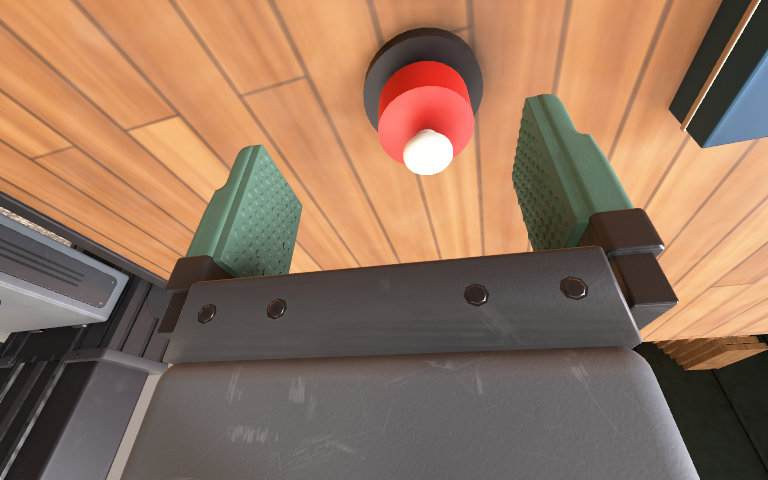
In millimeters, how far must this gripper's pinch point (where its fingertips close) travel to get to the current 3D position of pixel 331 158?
190

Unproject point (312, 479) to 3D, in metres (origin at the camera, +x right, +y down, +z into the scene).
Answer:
(-0.011, 0.038, 0.050)

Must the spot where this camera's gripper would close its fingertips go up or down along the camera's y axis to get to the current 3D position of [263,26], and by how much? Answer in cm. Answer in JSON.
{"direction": "up", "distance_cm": 11.1}

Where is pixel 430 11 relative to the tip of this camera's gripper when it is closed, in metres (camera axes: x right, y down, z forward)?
(0.026, -0.115, 0.075)

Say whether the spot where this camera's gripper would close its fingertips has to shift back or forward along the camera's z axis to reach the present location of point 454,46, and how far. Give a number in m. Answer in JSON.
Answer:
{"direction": "forward", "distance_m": 0.081}

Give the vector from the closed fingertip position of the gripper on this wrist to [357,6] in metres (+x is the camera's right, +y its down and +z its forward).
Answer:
(-0.021, -0.117, 0.073)

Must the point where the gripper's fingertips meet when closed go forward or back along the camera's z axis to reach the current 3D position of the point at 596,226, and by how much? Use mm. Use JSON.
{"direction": "back", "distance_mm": 56}

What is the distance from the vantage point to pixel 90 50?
0.224 meters

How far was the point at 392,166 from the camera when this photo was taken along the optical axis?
1.020 feet

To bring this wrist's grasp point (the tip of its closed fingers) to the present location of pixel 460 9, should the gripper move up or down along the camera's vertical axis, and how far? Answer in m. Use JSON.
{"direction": "up", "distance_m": 0.115}

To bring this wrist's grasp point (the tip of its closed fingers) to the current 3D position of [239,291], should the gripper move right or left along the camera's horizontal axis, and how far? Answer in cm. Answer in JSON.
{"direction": "left", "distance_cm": 3.8}

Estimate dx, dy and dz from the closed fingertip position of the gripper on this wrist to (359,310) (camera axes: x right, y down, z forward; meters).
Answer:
(-0.009, 0.047, -0.062)

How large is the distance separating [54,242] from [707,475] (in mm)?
4025

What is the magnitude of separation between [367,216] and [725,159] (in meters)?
0.357

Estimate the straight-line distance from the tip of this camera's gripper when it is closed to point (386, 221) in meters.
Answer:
0.257

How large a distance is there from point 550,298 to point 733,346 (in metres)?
3.490

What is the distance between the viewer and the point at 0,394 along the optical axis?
473 mm

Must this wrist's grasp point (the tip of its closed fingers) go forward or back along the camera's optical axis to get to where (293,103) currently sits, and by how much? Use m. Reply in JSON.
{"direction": "forward", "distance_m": 0.129}

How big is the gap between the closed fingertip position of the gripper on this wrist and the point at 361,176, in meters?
0.200

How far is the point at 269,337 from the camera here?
0.067m
